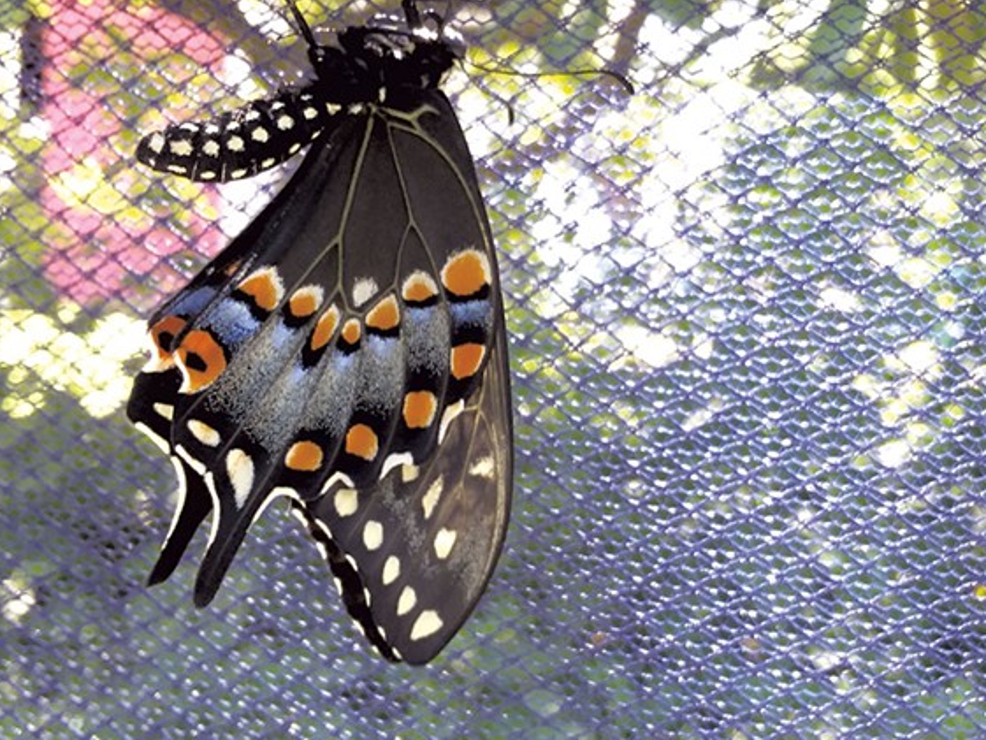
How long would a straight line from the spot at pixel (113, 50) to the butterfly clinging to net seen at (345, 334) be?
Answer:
0.038 metres
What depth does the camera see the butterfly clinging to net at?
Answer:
0.181 metres
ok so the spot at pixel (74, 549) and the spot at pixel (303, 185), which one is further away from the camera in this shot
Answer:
the spot at pixel (74, 549)
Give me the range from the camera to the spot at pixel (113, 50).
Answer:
0.200 metres
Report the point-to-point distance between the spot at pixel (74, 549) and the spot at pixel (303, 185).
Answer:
0.053 metres
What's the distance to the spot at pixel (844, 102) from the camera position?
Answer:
0.197 metres
